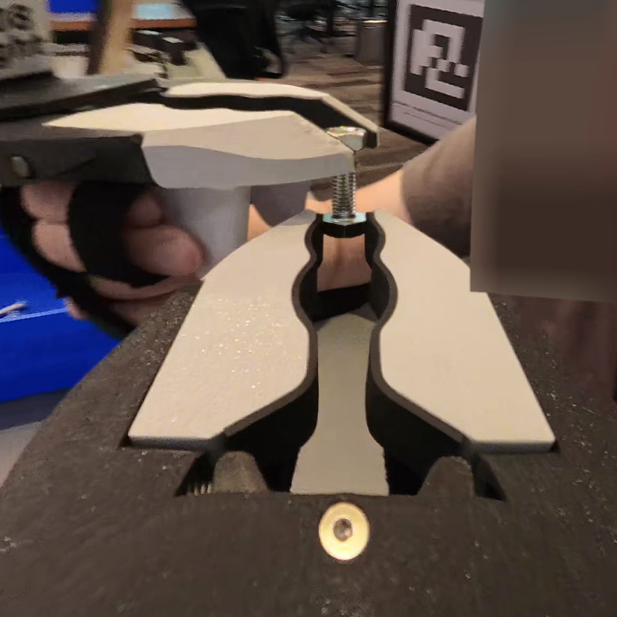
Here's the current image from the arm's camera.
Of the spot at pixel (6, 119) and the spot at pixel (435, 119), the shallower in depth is the spot at pixel (6, 119).
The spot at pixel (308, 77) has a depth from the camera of 345.8 cm.
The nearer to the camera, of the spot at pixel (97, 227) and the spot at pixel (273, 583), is the spot at pixel (273, 583).
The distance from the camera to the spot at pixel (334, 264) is 40.8 cm.
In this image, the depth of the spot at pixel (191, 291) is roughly 9.5 cm.
